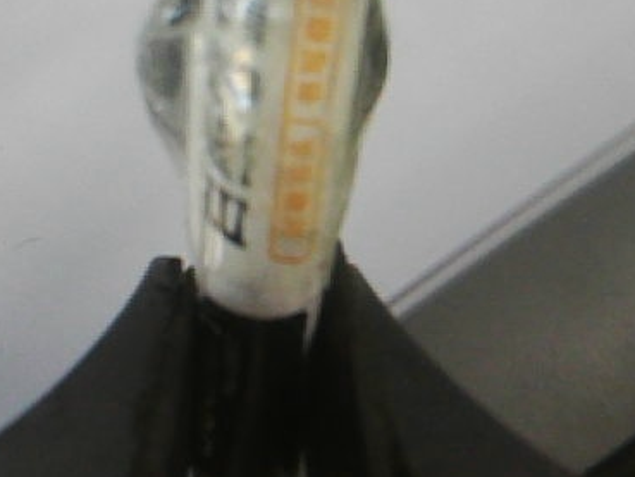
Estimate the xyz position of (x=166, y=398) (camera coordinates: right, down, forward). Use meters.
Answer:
(-0.015, 0.016, 0.085)

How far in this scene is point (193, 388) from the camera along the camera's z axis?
106mm

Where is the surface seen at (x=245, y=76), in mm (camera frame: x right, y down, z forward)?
(-7, -15, 77)

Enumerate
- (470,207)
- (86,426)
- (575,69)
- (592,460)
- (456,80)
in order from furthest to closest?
(592,460) > (470,207) > (575,69) > (456,80) > (86,426)

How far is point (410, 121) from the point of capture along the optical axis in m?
0.33

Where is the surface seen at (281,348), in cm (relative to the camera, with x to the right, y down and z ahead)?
(-0.4, 1.3, 10.2)

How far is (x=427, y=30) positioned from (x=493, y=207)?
114mm

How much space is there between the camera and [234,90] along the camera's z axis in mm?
78

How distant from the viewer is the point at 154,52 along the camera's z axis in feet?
0.30

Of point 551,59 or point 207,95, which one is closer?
point 207,95

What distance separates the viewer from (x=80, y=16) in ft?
0.78

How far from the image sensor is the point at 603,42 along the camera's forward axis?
1.161 ft

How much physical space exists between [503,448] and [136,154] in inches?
8.56

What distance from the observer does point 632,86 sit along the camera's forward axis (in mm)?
382

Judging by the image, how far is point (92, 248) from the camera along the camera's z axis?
0.29 meters

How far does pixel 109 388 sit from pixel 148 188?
213mm

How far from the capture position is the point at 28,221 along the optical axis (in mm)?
273

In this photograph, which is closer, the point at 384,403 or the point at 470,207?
the point at 384,403

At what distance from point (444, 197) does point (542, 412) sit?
0.75 m

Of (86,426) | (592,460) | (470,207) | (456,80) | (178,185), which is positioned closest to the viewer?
(86,426)

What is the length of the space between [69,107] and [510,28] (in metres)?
0.17

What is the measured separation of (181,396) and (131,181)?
0.647ft

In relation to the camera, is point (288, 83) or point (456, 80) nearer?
point (288, 83)
